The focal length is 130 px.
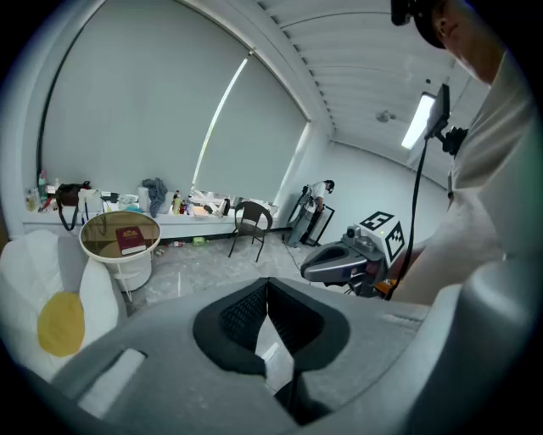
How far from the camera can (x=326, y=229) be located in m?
2.983

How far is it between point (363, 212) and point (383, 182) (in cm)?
83.0

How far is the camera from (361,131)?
2117 millimetres

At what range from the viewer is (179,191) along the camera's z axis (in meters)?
1.256

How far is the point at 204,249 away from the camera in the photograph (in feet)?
4.963

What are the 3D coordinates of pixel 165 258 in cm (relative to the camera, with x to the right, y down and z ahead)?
(-110.2, 45.4, 108.6)

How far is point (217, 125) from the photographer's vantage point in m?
1.241

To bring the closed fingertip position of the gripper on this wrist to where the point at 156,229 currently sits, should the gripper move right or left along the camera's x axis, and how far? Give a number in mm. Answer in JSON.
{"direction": "left", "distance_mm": 952}

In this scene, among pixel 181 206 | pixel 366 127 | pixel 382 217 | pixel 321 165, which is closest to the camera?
pixel 382 217

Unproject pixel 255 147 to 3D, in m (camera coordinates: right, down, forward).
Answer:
(-0.219, -1.014, 1.779)

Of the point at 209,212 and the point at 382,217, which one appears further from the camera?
the point at 209,212

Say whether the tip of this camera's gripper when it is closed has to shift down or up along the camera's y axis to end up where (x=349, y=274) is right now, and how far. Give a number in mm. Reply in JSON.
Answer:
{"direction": "down", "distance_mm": 44}

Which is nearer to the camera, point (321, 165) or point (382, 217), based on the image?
point (382, 217)

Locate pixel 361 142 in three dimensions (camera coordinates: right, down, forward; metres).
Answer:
(2.126, -1.705, 2.388)

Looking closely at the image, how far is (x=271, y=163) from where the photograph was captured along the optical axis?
217.8 cm

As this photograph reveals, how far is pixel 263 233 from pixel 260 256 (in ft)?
1.173

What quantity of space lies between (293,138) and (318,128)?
65.5cm

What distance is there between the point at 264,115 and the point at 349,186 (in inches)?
92.48

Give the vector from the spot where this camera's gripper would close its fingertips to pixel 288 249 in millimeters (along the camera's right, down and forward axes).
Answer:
(355, 619, 2368)

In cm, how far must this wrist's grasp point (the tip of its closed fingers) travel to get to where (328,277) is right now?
12.2

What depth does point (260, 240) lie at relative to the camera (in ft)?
7.378

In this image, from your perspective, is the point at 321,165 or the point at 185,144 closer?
the point at 185,144

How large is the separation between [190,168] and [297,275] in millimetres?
2000

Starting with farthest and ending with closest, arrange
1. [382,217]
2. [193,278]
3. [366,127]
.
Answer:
[366,127]
[193,278]
[382,217]

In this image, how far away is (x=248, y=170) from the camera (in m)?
1.896

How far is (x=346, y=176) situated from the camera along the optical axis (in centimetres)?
270.3

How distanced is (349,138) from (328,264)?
139.56 inches
